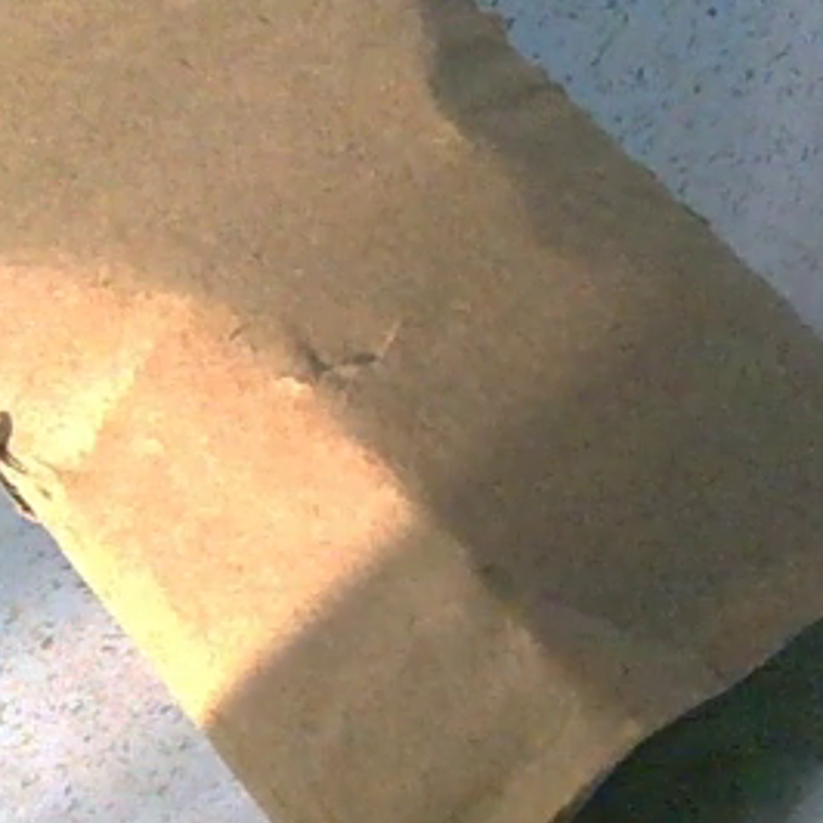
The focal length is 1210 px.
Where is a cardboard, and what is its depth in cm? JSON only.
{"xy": [443, 462], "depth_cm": 7.6}
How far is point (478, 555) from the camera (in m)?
0.07
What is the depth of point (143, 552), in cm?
8.1
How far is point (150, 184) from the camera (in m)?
0.09
